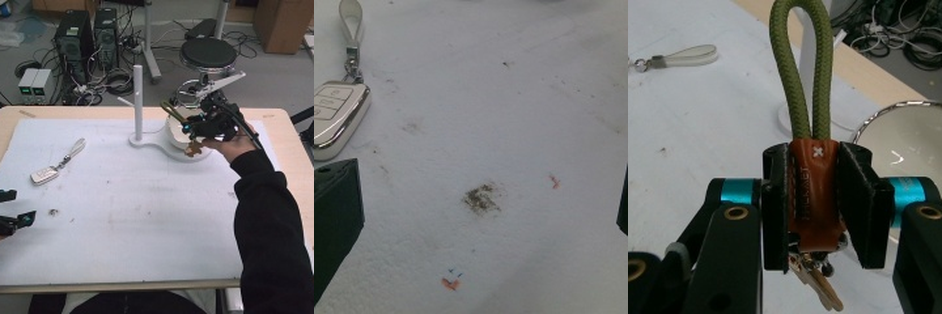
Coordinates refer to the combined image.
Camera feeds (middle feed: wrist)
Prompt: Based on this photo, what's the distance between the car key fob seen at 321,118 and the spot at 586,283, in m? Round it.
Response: 0.18 m

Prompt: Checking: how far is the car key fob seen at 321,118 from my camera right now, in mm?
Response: 175 mm

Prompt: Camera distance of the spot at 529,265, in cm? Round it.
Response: 16 cm

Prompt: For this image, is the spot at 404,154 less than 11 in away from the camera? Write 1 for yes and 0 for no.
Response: 1

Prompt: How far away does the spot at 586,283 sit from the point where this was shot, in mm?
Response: 158 mm

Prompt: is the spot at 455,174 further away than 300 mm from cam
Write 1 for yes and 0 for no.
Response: 0

